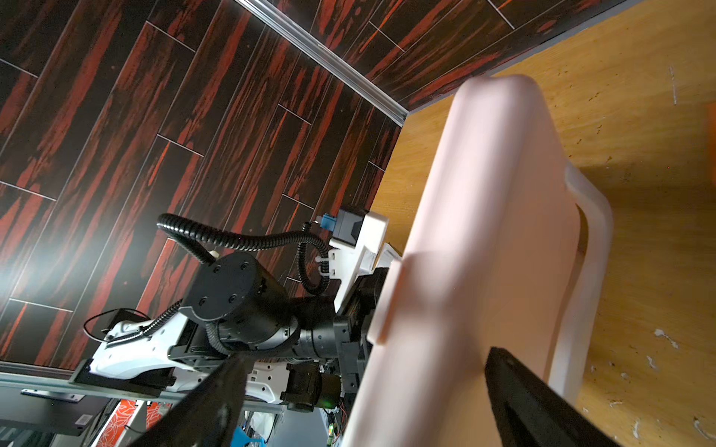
The forward offset of the thin white scratch at (657,332) from the gripper's fingertips along the tool axis is 10 cm.
The left-right offset of the thin white scratch at (657,332) with respect to the end effector is 26 cm to the right.
